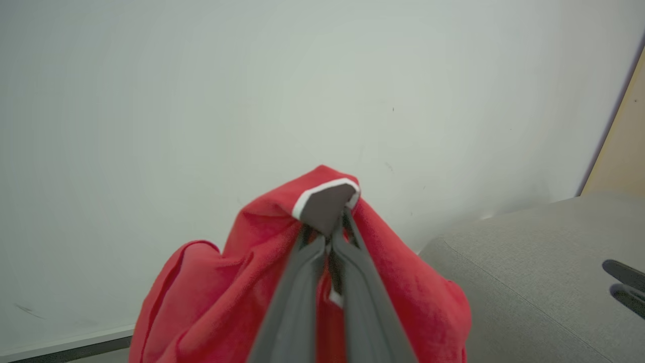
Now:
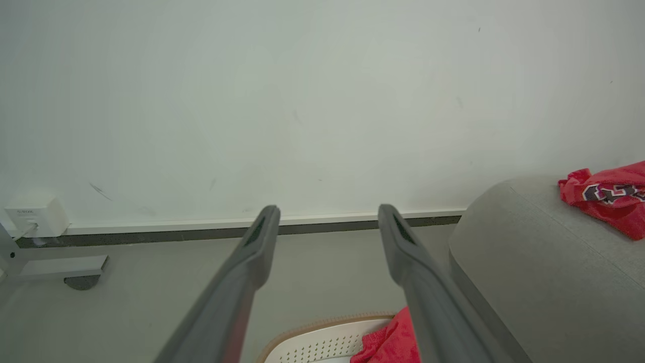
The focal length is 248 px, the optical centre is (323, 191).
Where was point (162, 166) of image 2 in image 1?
[100, 273]
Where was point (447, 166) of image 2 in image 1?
[391, 221]
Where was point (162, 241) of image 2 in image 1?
[106, 352]
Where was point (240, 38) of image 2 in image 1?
[177, 143]
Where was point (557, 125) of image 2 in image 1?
[474, 171]
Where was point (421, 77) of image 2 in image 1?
[352, 153]
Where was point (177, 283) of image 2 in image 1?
out of view
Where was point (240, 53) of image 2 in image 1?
[178, 156]
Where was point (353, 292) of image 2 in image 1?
out of view
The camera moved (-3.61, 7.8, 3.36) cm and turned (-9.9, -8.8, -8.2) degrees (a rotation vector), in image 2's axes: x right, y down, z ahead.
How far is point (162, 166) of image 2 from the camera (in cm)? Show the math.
Match in image 1: (100, 273)
Lens distortion: too large to triangulate
Estimated depth ≈ 57.7 cm
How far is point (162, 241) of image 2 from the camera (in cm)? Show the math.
Match in image 1: (106, 352)
Lens distortion: too large to triangulate
Estimated depth ≈ 68.8 cm
